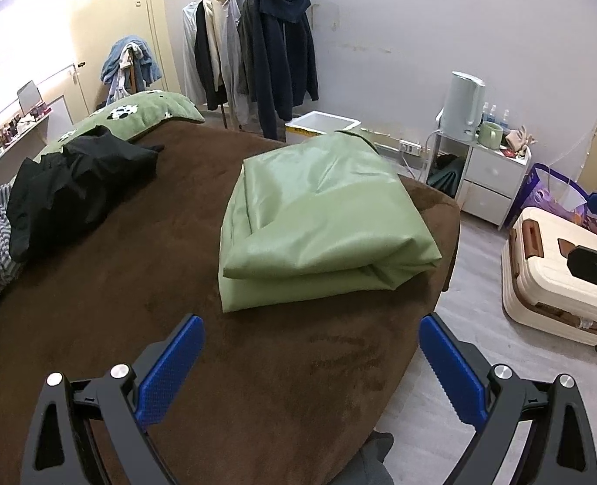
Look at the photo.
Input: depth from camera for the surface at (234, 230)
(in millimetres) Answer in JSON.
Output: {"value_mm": 355}
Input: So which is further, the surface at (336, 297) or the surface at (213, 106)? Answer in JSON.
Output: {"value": "surface at (213, 106)"}
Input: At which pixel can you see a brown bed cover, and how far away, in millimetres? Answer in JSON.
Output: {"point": [176, 301], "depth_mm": 356}
